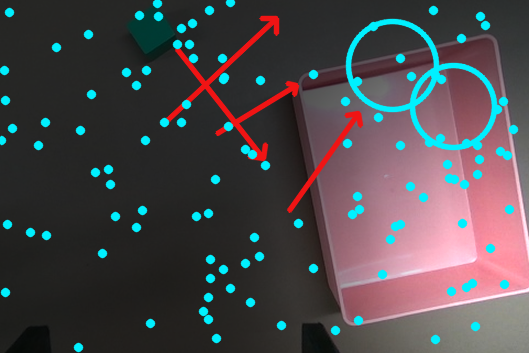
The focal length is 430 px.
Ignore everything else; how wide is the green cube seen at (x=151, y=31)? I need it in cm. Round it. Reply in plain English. roughly 5 cm
